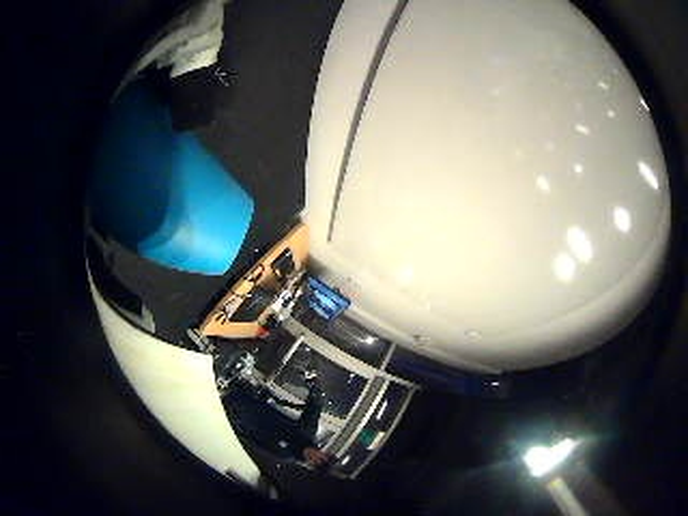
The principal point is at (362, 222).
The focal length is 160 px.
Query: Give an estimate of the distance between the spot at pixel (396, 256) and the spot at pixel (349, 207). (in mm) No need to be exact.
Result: 292 mm
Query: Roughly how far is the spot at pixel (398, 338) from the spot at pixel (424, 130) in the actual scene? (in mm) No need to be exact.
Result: 2021 mm
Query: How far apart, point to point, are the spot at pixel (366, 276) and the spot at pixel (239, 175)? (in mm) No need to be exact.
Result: 823 mm
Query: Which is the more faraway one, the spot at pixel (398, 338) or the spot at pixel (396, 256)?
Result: the spot at pixel (398, 338)
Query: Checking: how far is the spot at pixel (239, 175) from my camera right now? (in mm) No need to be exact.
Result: 327 mm
